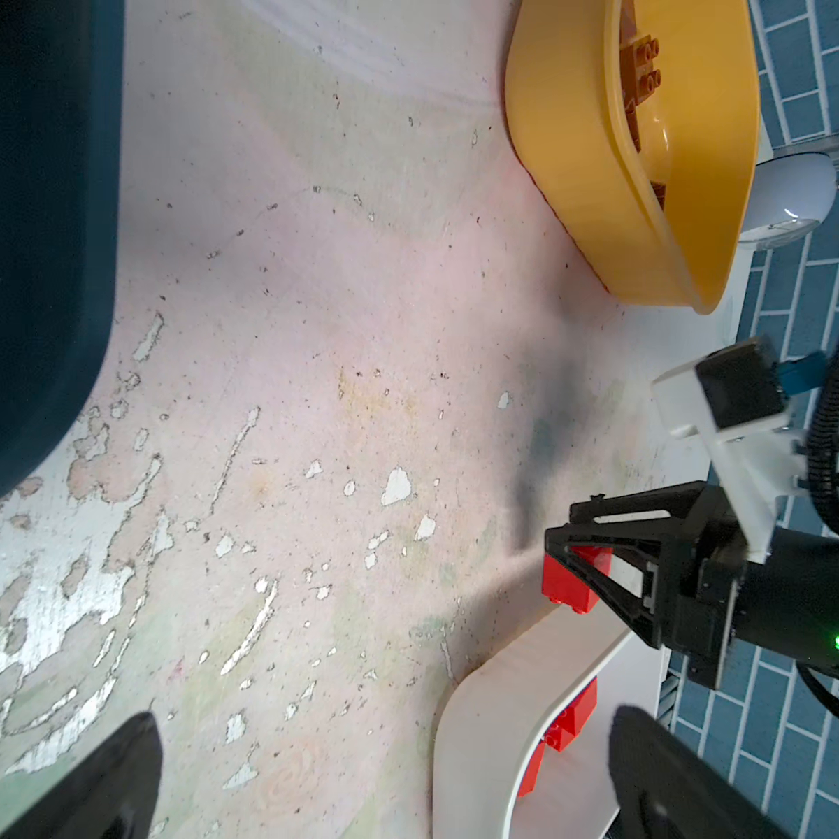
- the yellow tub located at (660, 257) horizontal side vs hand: right
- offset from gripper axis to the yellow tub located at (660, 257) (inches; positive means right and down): (7, -2)
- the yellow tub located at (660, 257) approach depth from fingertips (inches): 9
